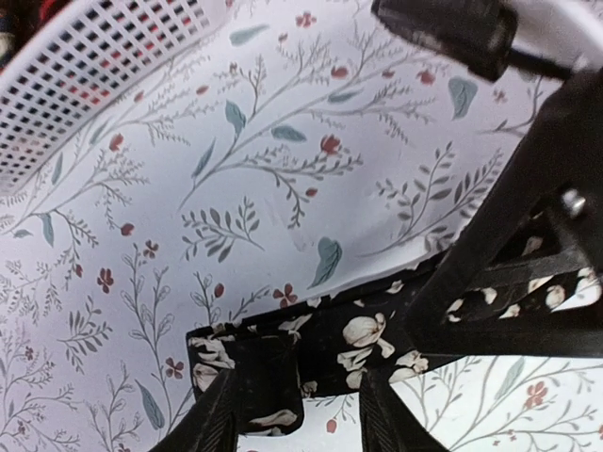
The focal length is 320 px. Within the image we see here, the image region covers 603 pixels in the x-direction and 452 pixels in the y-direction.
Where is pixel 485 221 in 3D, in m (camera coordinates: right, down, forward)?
(0.045, 0.000, 0.069)

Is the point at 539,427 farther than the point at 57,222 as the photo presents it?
No

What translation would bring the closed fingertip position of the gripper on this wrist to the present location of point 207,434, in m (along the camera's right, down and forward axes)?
(-0.021, -0.003, -0.033)

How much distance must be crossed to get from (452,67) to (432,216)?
10.3 cm

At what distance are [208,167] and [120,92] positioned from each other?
115mm

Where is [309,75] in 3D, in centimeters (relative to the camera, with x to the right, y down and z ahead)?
(0.7, -9.5, 19.4)

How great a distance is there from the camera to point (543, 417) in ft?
0.39

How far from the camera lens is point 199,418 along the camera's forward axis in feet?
0.21

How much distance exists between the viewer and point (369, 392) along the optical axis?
0.08 m

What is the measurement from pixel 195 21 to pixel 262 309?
0.20 m

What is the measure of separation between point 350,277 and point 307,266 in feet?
0.08

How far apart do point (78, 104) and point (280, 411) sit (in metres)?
0.24

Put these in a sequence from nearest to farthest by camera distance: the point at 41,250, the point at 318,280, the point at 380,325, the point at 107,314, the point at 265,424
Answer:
the point at 265,424 < the point at 380,325 < the point at 318,280 < the point at 107,314 < the point at 41,250

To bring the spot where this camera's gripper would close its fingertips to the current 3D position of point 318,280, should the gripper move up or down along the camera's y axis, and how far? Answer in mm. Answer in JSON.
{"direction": "up", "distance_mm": 21}

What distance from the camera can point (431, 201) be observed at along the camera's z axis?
0.16m

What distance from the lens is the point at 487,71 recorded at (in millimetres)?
95

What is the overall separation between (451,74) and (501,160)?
0.210 ft

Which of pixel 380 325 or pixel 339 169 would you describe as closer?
pixel 380 325

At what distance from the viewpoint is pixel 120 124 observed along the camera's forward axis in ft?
0.73

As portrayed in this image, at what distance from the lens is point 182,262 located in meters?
0.18

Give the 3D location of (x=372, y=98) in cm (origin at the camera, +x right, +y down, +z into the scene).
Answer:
(4.5, -7.5, 18.2)

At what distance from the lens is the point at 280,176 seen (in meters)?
0.18

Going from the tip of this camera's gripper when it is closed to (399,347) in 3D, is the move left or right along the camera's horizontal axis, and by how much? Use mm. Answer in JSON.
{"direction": "right", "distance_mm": 48}

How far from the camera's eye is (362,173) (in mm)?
173

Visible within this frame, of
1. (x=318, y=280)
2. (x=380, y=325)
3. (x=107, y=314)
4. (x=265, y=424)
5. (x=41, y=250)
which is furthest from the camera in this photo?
(x=41, y=250)

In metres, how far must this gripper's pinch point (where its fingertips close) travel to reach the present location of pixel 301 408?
0.03

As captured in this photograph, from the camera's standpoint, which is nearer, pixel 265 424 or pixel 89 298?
pixel 265 424
